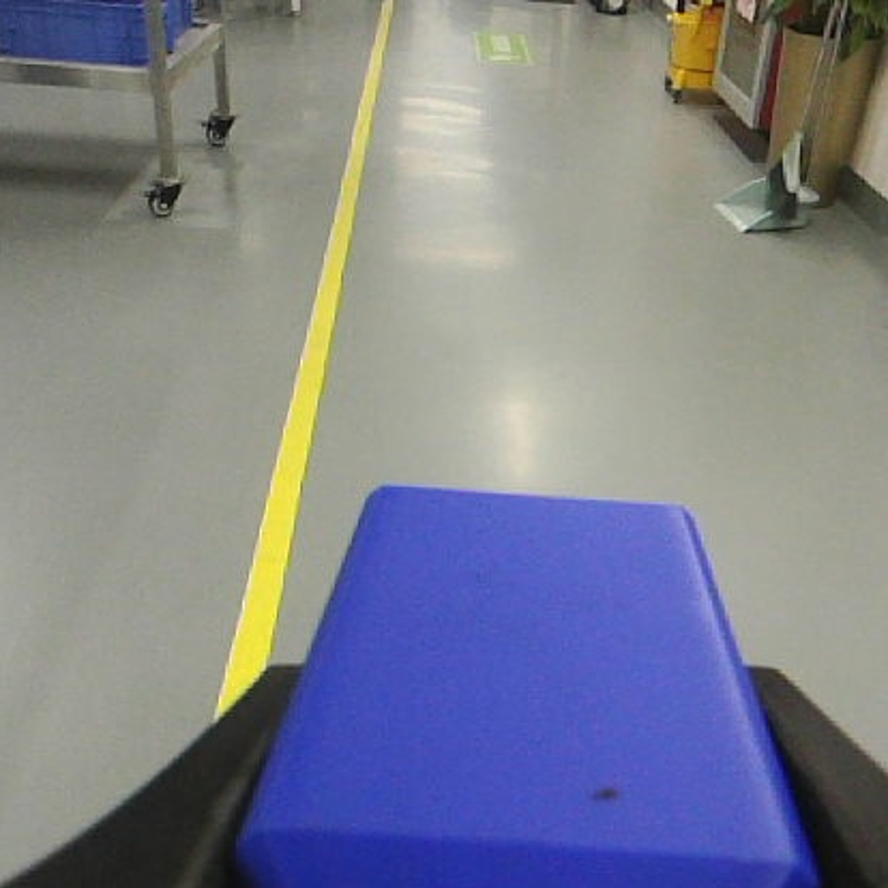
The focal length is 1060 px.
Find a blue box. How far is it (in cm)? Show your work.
Location: (524, 824)
Edge pixels: (271, 758), (777, 758)
Size in the image = 777 - 271 = 506 px
Physical size: about 4.6 cm
Distance = focal length * physical size / size in the image = 1060 * 4.6 / 506 = 9.6 cm
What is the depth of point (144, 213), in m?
2.995
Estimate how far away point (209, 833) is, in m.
0.086
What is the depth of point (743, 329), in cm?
267.1
